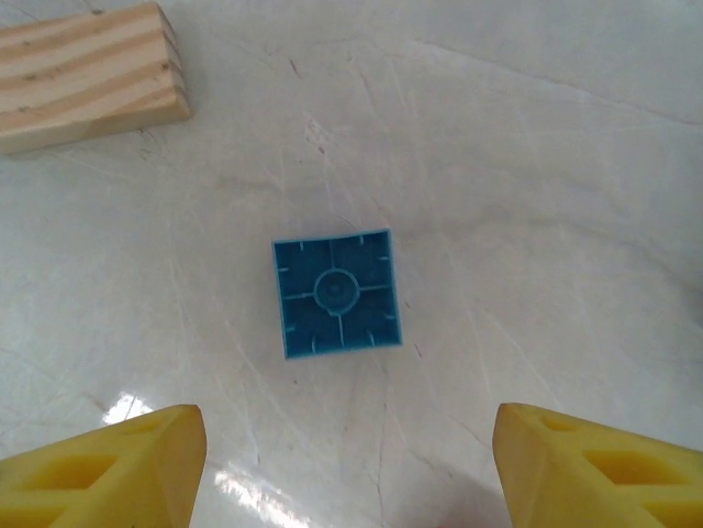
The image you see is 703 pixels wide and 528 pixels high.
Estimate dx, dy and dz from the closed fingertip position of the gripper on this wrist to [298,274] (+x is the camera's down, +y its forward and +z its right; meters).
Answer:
(-0.033, 0.031, -0.014)

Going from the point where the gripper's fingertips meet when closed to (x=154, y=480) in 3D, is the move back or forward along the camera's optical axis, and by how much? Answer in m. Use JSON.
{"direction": "back", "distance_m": 0.022}

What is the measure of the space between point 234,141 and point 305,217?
33mm

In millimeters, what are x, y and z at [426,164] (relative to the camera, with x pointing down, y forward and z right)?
(-33, 139, 26)

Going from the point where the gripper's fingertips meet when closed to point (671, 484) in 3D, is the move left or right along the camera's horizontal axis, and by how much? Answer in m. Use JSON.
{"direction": "right", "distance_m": 0.045}

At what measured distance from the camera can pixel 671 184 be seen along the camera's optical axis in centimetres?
14.4

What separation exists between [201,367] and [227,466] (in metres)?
0.033

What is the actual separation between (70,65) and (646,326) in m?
0.195

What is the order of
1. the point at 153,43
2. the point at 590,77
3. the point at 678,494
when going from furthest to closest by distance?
1. the point at 590,77
2. the point at 153,43
3. the point at 678,494

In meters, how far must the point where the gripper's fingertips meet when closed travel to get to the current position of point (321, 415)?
0.049

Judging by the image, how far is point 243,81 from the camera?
0.443 ft

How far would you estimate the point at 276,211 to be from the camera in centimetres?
13.7

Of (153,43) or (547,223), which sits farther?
(547,223)

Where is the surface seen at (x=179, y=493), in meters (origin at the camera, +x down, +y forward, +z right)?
(0.043, 0.081, -0.031)

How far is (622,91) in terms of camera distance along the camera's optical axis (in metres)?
0.142

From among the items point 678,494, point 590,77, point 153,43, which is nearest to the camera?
point 678,494

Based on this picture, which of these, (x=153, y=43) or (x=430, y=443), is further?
(x=430, y=443)

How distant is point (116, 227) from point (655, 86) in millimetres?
182

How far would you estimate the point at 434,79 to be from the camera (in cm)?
13.8

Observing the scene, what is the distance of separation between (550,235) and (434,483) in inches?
3.56

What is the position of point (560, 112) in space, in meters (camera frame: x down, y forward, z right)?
(-0.050, 0.141, 0.071)

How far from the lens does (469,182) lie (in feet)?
0.459

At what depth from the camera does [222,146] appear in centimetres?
13.5

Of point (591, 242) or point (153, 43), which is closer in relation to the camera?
point (153, 43)

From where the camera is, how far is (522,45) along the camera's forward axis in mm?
140

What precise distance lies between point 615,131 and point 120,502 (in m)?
0.166

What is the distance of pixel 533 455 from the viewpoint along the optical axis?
0.075m
